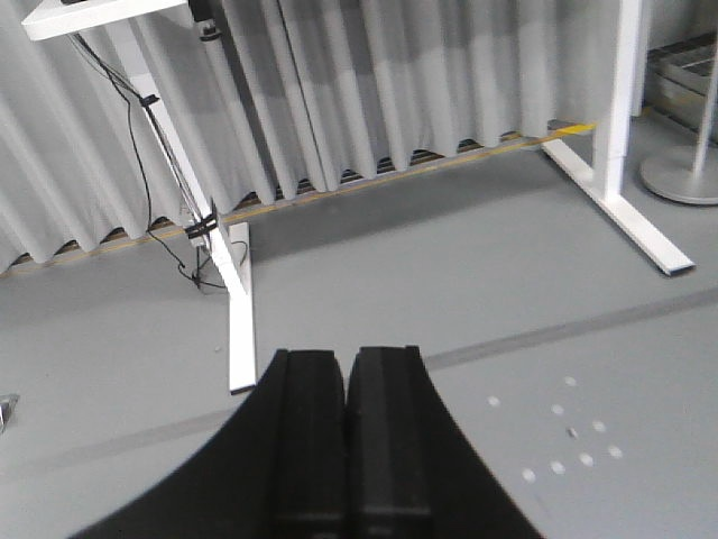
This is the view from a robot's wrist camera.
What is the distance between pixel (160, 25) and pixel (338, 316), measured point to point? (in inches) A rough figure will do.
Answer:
37
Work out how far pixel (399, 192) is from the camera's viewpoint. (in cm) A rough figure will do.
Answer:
181
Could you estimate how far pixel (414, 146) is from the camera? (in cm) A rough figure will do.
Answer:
187
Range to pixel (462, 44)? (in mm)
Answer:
1692
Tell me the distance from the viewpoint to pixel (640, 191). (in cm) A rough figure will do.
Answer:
156
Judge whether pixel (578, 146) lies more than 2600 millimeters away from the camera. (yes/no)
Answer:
no
